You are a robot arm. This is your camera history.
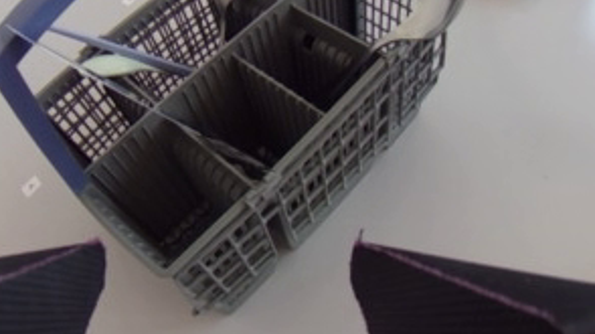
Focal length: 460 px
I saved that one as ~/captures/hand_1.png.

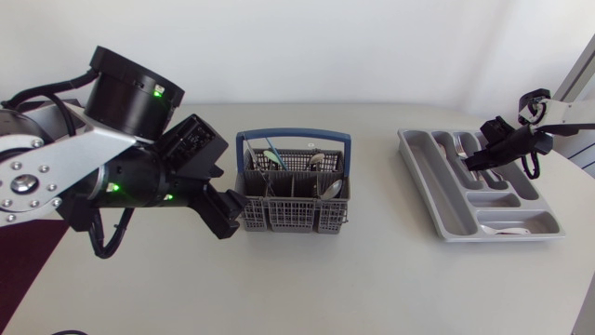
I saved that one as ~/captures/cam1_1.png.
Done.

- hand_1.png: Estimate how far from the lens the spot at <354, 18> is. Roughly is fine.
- ~31 centimetres
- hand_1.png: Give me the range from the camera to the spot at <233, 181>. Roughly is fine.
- ~23 centimetres
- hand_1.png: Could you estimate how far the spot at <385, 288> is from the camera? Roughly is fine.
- ~10 centimetres
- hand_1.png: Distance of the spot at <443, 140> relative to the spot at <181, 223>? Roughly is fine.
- ~20 centimetres
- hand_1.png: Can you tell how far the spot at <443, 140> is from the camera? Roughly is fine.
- ~34 centimetres
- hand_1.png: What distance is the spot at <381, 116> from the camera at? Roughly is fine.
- ~27 centimetres
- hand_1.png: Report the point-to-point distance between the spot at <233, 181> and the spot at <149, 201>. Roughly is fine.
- ~7 centimetres
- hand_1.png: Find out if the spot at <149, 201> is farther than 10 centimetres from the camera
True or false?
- True
